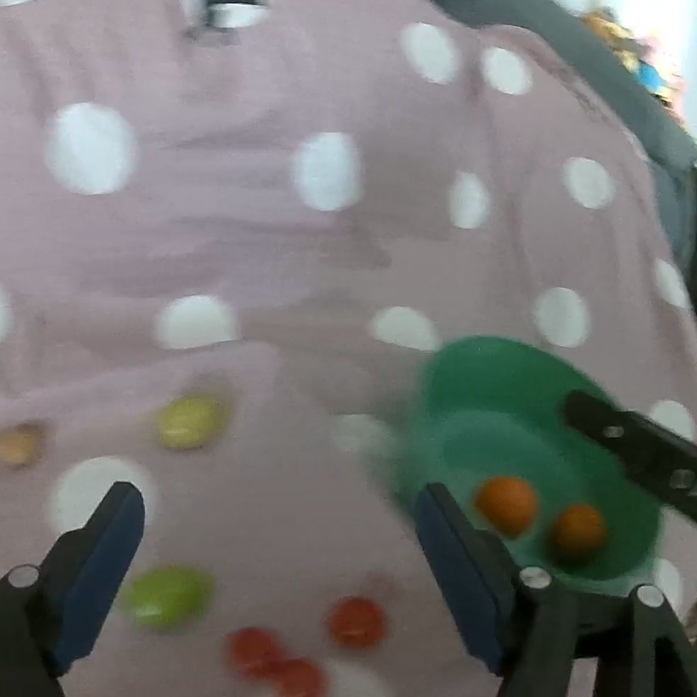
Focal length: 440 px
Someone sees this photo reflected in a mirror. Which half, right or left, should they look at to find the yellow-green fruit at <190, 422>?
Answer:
right
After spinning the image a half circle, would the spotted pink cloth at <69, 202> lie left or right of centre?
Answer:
right
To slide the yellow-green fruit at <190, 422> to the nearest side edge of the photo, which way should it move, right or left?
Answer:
left
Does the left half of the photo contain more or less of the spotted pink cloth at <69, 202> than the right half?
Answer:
more
